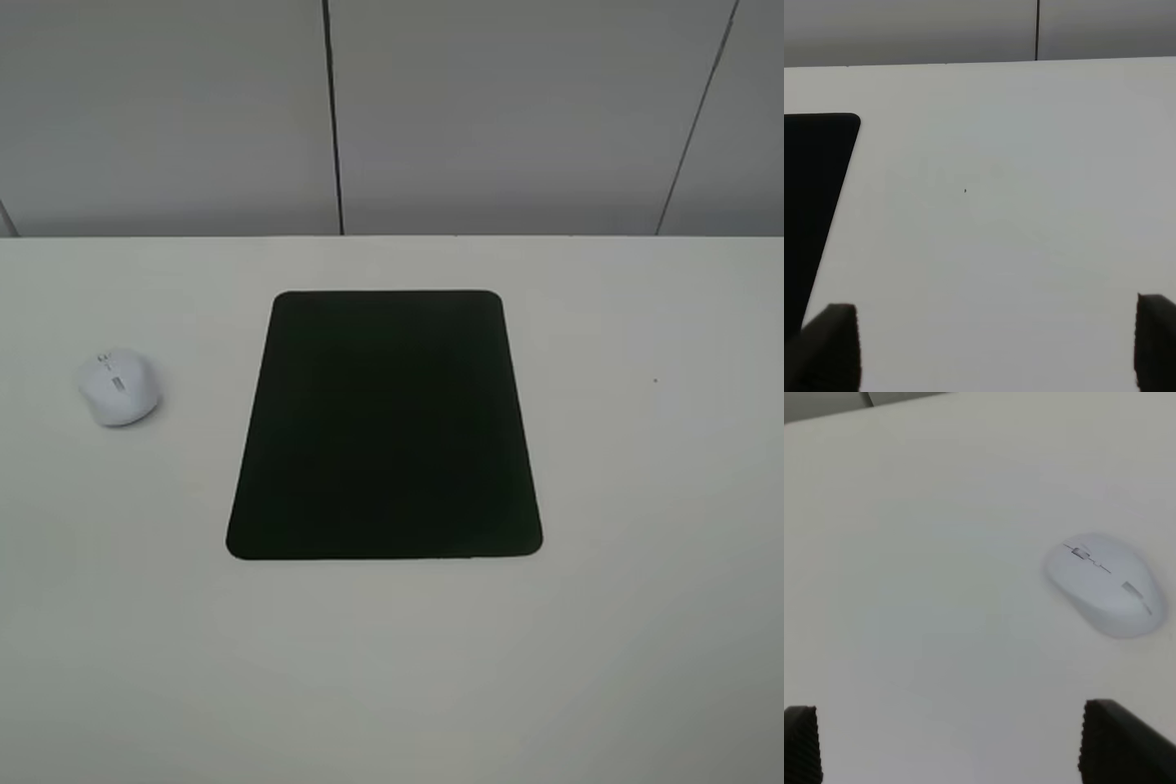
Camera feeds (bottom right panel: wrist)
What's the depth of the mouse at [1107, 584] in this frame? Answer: That's 39.6 cm.
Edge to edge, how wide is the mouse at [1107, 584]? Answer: It's about 6.5 cm across.
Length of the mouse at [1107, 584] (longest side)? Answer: close to 10.1 cm
